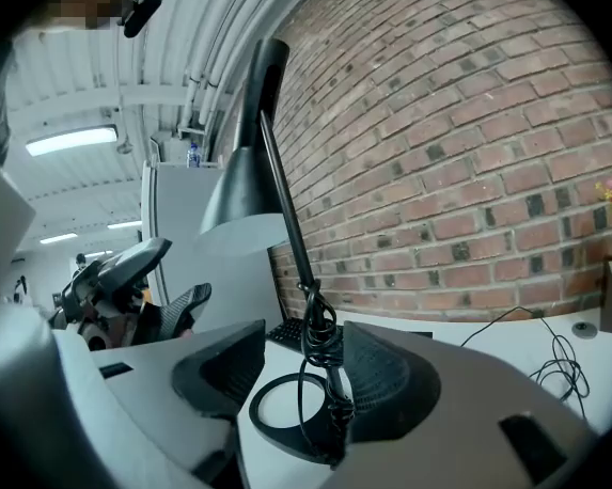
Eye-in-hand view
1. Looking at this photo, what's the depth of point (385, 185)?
About 396 mm.
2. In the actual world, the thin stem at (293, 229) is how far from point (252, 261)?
About 657 mm.
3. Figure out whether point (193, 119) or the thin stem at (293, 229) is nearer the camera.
The thin stem at (293, 229).
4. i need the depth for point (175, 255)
About 528 mm.
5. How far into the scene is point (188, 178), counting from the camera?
About 599 mm.
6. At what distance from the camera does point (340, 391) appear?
About 128 mm.
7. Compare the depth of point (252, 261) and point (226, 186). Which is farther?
Point (252, 261).
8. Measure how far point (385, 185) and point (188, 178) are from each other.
About 775 mm.
